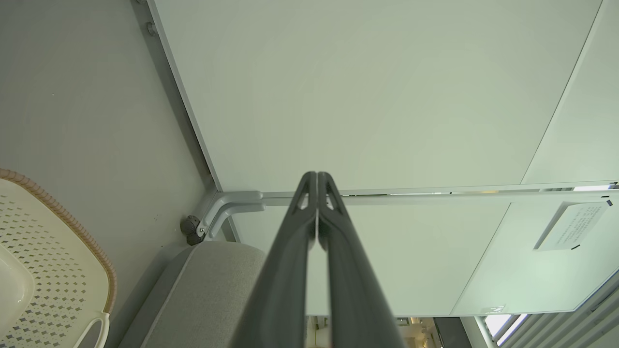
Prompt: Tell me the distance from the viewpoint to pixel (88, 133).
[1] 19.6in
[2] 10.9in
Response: [1] 19.6in

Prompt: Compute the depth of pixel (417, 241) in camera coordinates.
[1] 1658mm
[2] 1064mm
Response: [2] 1064mm

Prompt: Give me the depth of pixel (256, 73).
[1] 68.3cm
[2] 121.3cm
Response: [1] 68.3cm

